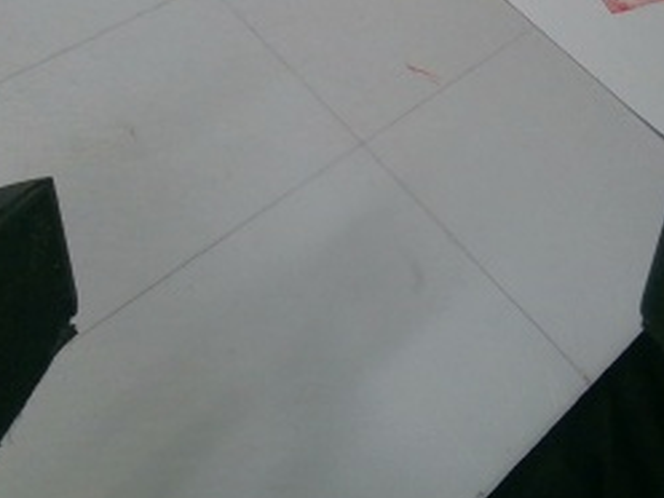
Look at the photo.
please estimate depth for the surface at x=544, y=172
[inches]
8.2in
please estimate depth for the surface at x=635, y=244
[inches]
7.9in
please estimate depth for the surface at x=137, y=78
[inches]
7.8in
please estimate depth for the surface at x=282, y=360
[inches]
6.5in
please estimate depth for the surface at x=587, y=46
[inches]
9.3in
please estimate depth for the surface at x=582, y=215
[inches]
8.0in
